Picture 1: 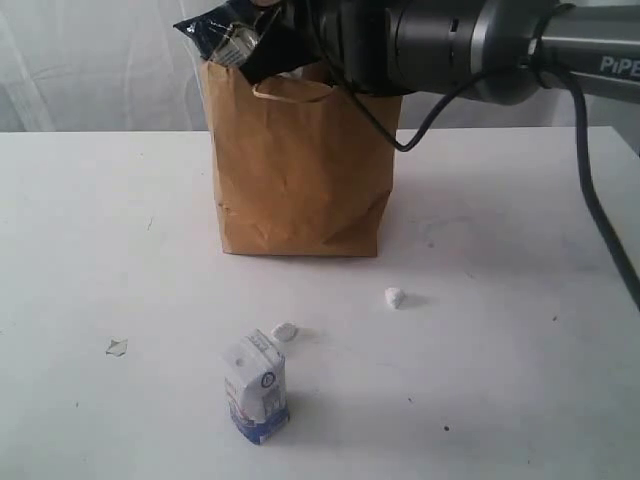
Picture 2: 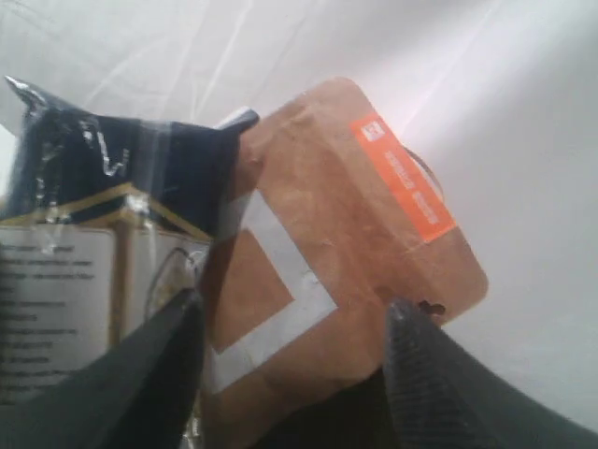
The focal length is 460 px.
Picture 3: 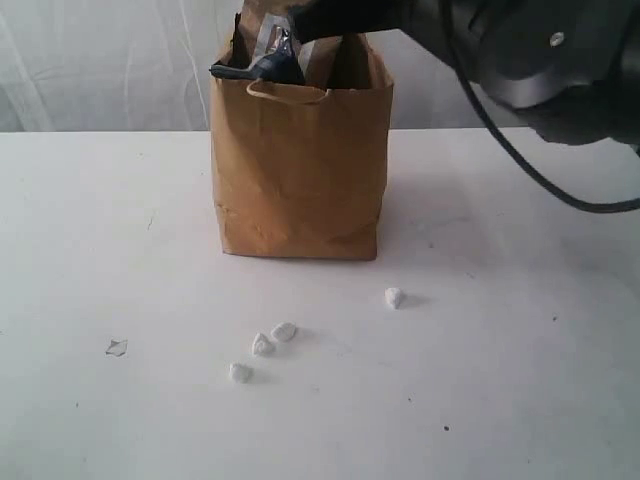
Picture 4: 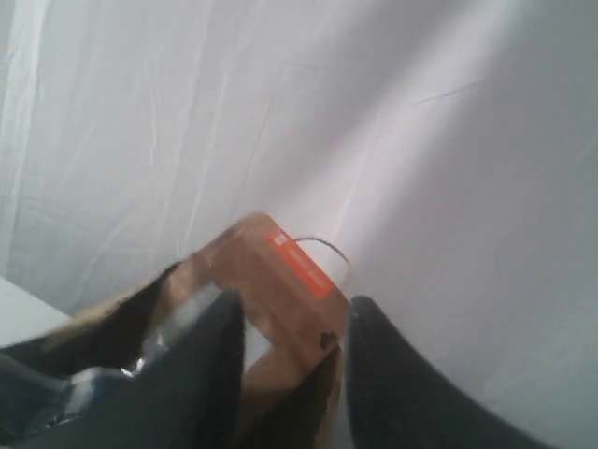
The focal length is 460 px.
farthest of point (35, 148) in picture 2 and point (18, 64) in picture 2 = Point (18, 64) in picture 2
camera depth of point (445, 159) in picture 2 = 44.8 cm
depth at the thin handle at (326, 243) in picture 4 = 59.8 cm
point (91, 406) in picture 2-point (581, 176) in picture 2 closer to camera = Point (91, 406) in picture 2
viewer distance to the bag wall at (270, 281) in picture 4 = 33.1 cm
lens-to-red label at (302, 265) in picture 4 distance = 33.2 cm
